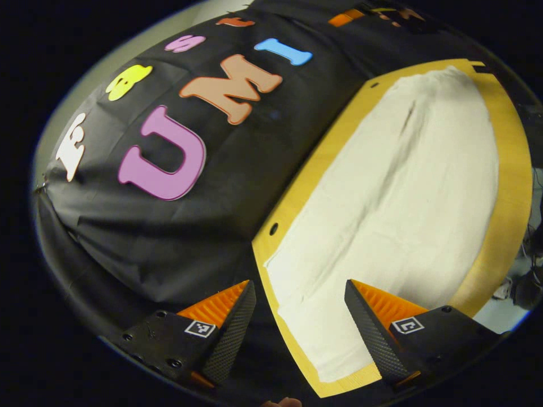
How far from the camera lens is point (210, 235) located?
0.644 meters

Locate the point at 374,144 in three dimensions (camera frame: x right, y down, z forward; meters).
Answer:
(0.241, -0.165, 0.361)

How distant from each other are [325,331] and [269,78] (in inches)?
33.93

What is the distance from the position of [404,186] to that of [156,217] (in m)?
0.697

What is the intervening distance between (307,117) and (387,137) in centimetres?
39.5

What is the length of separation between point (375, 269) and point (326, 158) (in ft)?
1.628

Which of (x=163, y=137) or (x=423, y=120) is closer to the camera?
(x=423, y=120)

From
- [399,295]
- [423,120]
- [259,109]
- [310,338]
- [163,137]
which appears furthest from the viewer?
[259,109]

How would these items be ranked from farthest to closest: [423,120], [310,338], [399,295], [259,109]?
1. [259,109]
2. [423,120]
3. [310,338]
4. [399,295]

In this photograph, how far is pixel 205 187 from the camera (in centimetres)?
59.5

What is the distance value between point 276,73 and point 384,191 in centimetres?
67.4

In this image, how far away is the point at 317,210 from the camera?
0.446 meters

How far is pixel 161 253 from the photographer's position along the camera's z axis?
0.557 m

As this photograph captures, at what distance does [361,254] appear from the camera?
0.804ft

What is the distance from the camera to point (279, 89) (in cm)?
57.9

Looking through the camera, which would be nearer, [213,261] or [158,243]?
[158,243]

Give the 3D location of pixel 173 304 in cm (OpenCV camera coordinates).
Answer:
(-40.3, 43.6, 52.8)

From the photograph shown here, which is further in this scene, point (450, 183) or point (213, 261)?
point (213, 261)

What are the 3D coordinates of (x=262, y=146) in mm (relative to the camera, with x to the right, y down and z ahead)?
(-36, -233, 621)

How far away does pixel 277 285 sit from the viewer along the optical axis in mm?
399

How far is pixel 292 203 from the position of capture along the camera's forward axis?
0.628 metres

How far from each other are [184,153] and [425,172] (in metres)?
0.640

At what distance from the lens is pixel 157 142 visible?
1.623 feet
